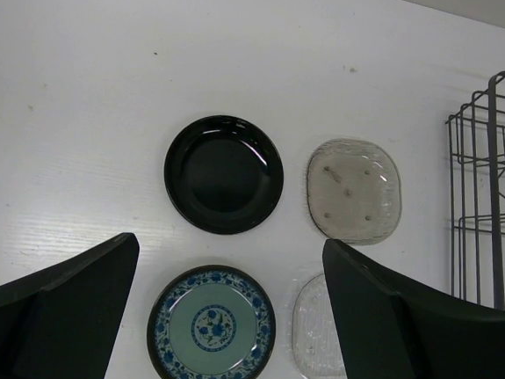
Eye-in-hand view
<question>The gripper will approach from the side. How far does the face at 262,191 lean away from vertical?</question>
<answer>68 deg</answer>
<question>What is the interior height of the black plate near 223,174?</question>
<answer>14 mm</answer>
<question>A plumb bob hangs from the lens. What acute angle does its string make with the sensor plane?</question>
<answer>71 deg</answer>
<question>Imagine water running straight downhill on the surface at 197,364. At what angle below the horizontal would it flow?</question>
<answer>3 deg</answer>
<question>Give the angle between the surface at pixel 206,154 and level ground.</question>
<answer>3 deg</answer>
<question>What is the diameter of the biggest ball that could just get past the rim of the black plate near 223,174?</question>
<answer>134 mm</answer>
